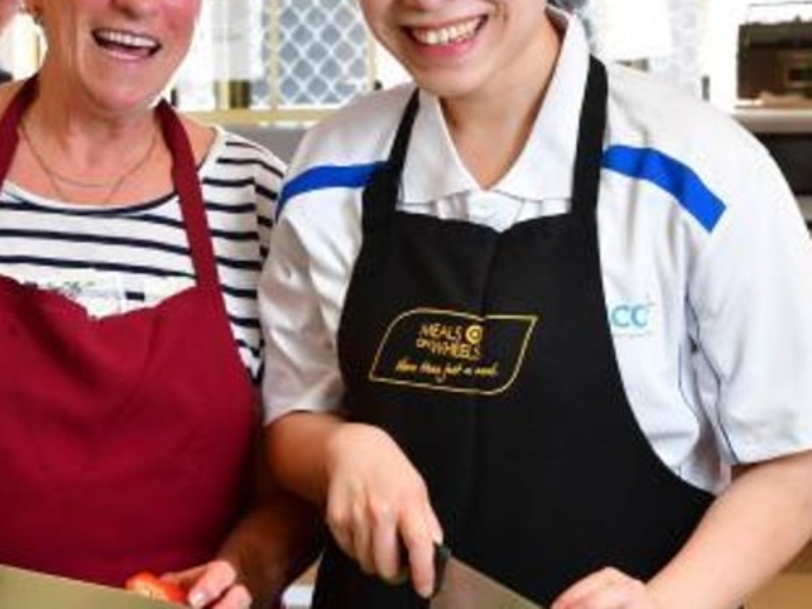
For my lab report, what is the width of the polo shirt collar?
0.5 ft

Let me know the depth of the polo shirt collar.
6.7 ft

